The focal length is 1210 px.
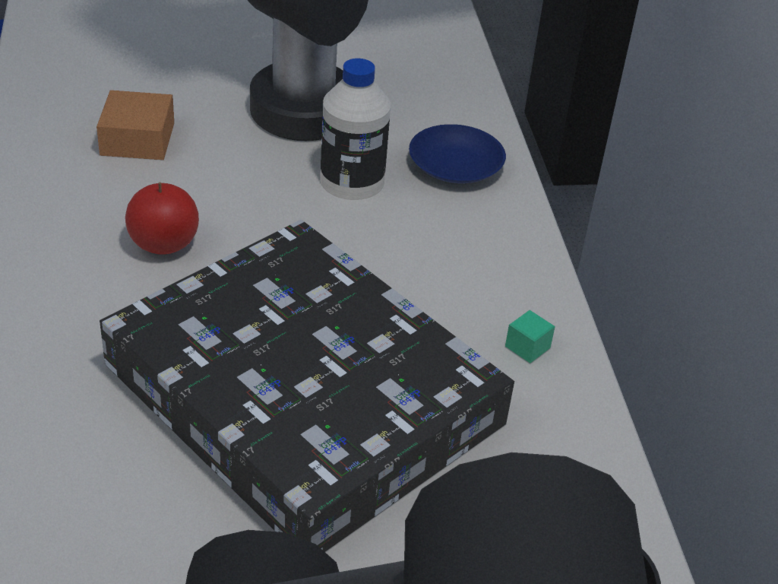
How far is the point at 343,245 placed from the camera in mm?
1147

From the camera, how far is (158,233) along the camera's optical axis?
108.0 centimetres

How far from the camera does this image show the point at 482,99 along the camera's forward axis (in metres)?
1.355

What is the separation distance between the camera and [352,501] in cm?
87.0

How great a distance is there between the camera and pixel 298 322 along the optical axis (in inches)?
38.88

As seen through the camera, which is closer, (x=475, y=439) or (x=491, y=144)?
(x=475, y=439)

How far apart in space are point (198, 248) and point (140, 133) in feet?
0.514

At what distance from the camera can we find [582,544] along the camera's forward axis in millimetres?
469

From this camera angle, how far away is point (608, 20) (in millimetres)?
2203

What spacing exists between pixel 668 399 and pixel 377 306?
0.747 meters

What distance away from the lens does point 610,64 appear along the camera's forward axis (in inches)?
89.24

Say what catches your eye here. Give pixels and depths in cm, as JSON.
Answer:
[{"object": "box", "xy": [135, 125], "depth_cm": 120.8}, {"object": "bowl", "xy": [456, 153], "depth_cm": 126.6}]

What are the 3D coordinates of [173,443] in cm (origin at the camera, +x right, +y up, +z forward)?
(-16.9, -11.9, 95.0)

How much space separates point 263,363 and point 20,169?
0.405 m

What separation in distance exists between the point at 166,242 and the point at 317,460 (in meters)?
0.304

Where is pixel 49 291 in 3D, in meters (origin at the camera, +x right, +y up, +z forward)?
(-0.299, 0.000, 1.071)

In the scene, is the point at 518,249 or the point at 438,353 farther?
the point at 518,249

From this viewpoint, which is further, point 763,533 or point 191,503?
point 763,533
